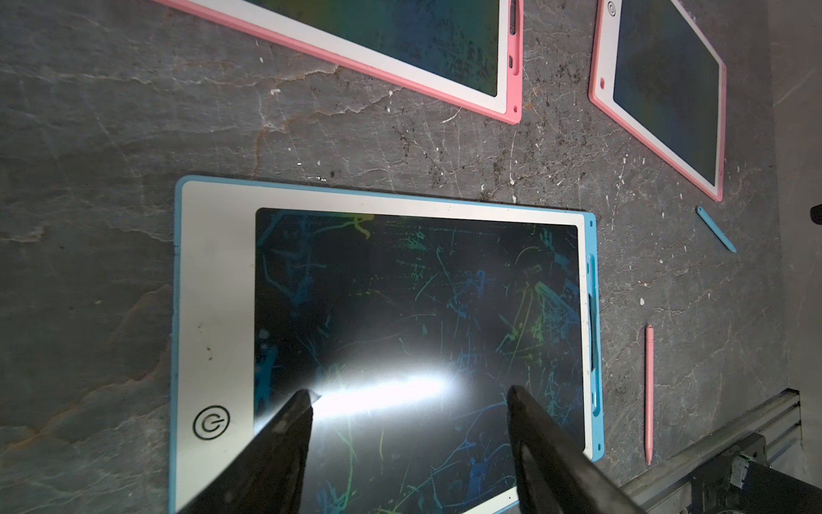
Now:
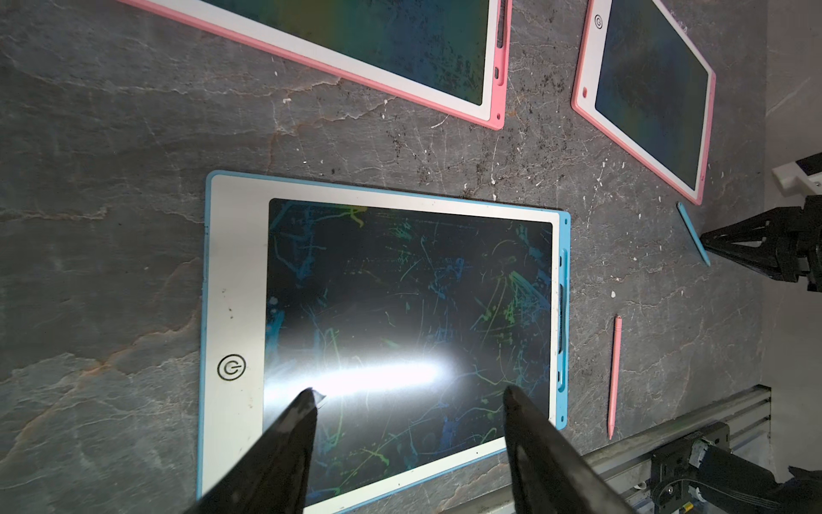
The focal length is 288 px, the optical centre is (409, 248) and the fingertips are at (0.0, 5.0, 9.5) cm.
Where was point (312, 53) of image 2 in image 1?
[304, 36]
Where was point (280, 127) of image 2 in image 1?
[268, 122]
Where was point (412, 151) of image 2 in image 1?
[423, 149]
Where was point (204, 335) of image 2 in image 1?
[175, 383]
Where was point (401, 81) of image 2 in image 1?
[408, 69]
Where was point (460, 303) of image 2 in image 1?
[483, 323]
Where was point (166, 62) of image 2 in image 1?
[123, 45]
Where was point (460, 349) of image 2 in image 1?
[485, 376]
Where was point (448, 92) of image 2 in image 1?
[460, 82]
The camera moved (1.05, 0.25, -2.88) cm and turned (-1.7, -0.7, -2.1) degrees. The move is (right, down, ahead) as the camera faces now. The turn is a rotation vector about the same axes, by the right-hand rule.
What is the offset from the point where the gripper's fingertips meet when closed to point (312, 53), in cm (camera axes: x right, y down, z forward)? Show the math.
Match in image 1: (304, 36)
Lens distortion: small
Corrected for the turn = (304, 36) rotated by (1.7, 0.7, 2.1) degrees = (314, 20)
Parallax in y = 20 - 53 = -33 px
Pixels from centre = 20 - 248 = -228 px
Depth = (focal length · move down - pixels from centre · move ahead) / parallax = (288 · 0.25 - (-228) · (-2.88)) / (-33) = (72 - 656.64) / (-33) = -584.64 / (-33) = 17.7 cm
Right of the camera ≈ -6.0 cm
Down from the camera ≈ -11.2 cm
From the fingertips = (right, down, depth) - fingertips = (-6.0, -11.2, 17.7) - (0.0, 5.0, 9.5) = (-6.0, -16.2, 8.2) cm
Would closing now pinch that exact spot? no
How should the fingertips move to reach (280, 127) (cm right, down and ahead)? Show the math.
Match in image 1: (268, 122)
Lens distortion: small
Corrected for the turn = (268, 122) rotated by (1.7, 0.7, 2.1) degrees = (275, 107)
Parallax in y = 107 - 127 = -20 px
Pixels from centre = 107 - 248 = -141 px
Depth = (focal length · move down - pixels from centre · move ahead) / parallax = (288 · 0.25 - (-141) · (-2.88)) / (-20) = (72 - 406.08) / (-20) = -334.08 / (-20) = 16.7 cm
Right of the camera ≈ -7.5 cm
Down from the camera ≈ -6.6 cm
From the fingertips = (right, down, depth) - fingertips = (-7.5, -6.6, 16.7) - (0.0, 5.0, 9.5) = (-7.5, -11.6, 7.2) cm
Would closing now pinch that exact spot? no
